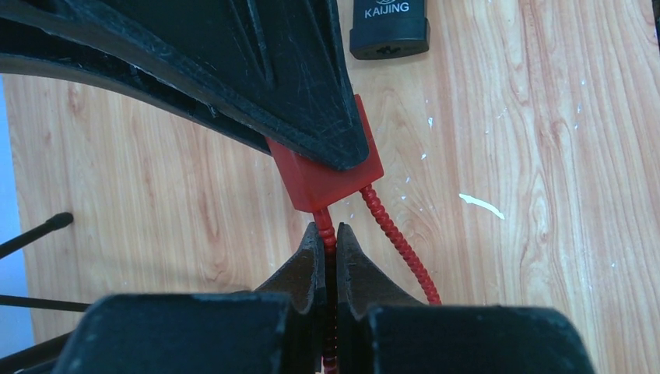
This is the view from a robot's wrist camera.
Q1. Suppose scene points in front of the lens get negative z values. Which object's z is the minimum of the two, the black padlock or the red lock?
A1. The black padlock

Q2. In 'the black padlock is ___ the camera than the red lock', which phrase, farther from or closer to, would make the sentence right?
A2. Farther from

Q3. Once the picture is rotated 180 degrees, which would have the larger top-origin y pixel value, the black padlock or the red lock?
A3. The black padlock

